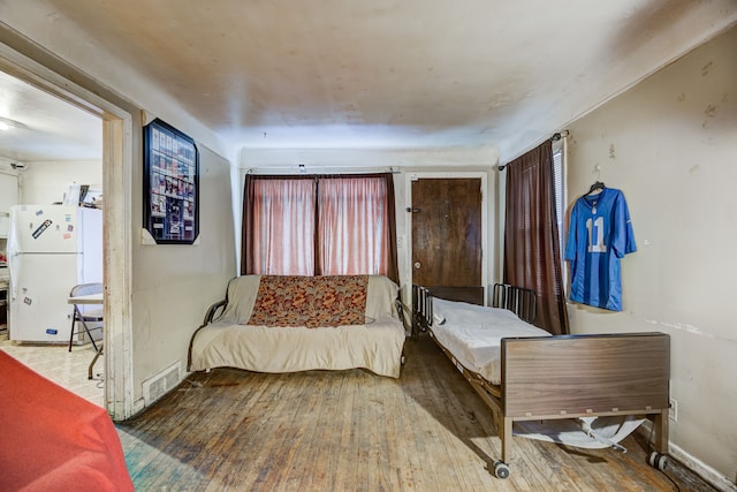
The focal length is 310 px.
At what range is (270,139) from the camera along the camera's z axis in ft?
12.1

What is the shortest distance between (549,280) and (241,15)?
292 cm

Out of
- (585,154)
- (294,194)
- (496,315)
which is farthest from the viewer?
(294,194)

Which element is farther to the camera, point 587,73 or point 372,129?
point 372,129

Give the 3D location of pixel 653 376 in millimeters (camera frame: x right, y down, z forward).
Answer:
(1565, 714, 1722)

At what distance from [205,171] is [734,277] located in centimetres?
395

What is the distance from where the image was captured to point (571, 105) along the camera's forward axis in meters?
2.56

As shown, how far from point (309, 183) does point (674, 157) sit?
11.0 feet

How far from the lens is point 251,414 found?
2307 millimetres

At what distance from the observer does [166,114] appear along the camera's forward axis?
8.60ft

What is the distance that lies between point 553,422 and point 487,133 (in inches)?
108

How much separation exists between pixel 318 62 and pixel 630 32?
1.83 m

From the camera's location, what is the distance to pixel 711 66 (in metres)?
1.57

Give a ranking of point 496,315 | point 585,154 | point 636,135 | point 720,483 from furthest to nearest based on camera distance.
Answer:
point 496,315 → point 585,154 → point 636,135 → point 720,483

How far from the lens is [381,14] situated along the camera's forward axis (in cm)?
161

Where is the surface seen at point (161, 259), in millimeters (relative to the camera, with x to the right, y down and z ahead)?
(-1679, 112, 2547)

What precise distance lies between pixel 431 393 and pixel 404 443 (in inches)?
28.4

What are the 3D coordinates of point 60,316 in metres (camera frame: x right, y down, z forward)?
(-3.74, 0.85, 3.81)

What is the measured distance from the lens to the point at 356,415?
2279mm

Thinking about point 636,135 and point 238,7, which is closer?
point 238,7

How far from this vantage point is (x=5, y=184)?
4.12m

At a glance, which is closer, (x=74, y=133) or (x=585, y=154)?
(x=585, y=154)

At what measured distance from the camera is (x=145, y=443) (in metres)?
1.96
